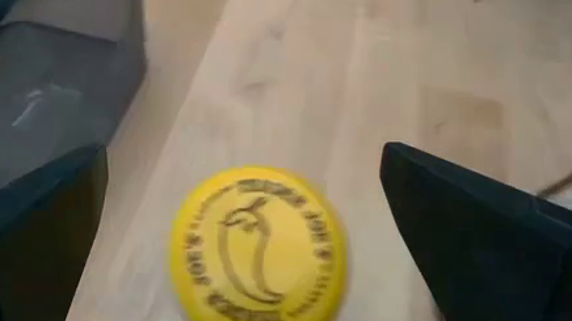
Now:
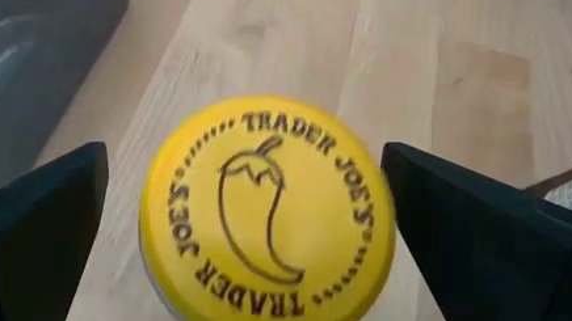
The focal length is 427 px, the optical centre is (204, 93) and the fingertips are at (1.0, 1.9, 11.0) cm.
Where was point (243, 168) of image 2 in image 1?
[239, 221]
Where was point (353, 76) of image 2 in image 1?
[345, 124]
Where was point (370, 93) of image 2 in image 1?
[361, 139]
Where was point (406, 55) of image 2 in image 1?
[391, 103]
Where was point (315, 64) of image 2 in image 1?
[311, 115]
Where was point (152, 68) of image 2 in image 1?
[169, 127]
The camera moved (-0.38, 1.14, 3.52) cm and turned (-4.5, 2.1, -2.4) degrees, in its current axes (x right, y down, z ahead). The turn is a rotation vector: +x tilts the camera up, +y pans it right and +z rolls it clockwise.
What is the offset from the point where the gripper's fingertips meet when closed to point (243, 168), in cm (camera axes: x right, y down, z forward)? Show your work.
Match in image 1: (239, 221)
Lens distortion: small
Corrected for the turn = (239, 221) rotated by (4.5, -2.1, 2.4) degrees = (218, 186)
Disparity in x = 218 − 243 = -25 px
Pixels from centre = 218 − 204 = 14 px
Depth = (focal length × move right − pixels from centre × move ahead) ÷ disparity = (427 × (-0.38) − 14 × 3.52) ÷ (-25) = (-162.26 − 49.28) ÷ (-25) = -211.54 ÷ (-25) = 8.5 cm
Right of the camera = (x − centre x) × depth ÷ focal length = (243 − 204) × 8.5 ÷ 427 = 0.8 cm
Down from the camera = (y − centre y) × depth ÷ focal length = (168 − 93) × 8.5 ÷ 427 = 1.5 cm
From the fingertips = (right, down, depth) − fingertips = (0.8, 1.5, 8.5) − (1.0, 1.9, 11.0) = (-0.2, -0.4, -2.5) cm
Between the fingers? maybe
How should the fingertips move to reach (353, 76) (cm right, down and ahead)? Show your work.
Match in image 1: (345, 124)
Lens distortion: small
Corrected for the turn = (345, 124) rotated by (4.5, -2.1, 2.4) degrees = (327, 96)
Disparity in x = 327 − 353 = -26 px
Pixels from centre = 327 − 204 = 123 px
Depth = (focal length × move right − pixels from centre × move ahead) ÷ disparity = (427 × (-0.38) − 123 × 3.52) ÷ (-26) = (-162.26 − 432.96) ÷ (-26) = -595.22 ÷ (-26) = 22.9 cm
Right of the camera = (x − centre x) × depth ÷ focal length = (353 − 204) × 22.9 ÷ 427 = 8.0 cm
Down from the camera = (y − centre y) × depth ÷ focal length = (76 − 93) × 22.9 ÷ 427 = -0.9 cm
From the fingertips = (right, down, depth) − fingertips = (8.0, -0.9, 22.9) − (1.0, 1.9, 11.0) = (7.0, -2.8, 11.9) cm
Between the fingers? no
